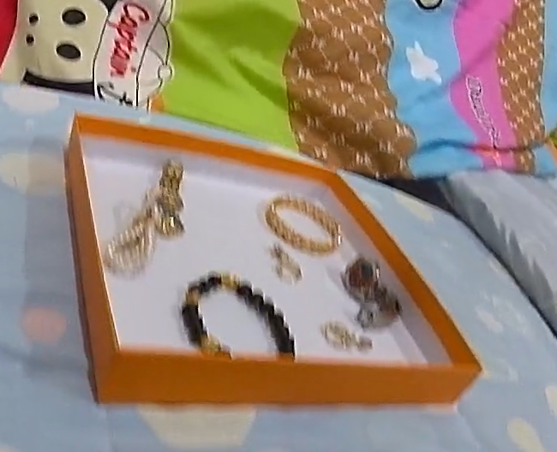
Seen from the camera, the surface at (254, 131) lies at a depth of 54.8 centimeters.
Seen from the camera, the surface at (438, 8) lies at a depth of 70.0 centimeters.
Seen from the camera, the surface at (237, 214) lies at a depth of 35.6 centimeters.
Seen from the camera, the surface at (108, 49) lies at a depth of 48.0 centimeters.
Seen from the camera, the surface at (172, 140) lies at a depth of 35.7 centimeters.
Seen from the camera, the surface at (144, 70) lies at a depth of 50.7 centimeters.
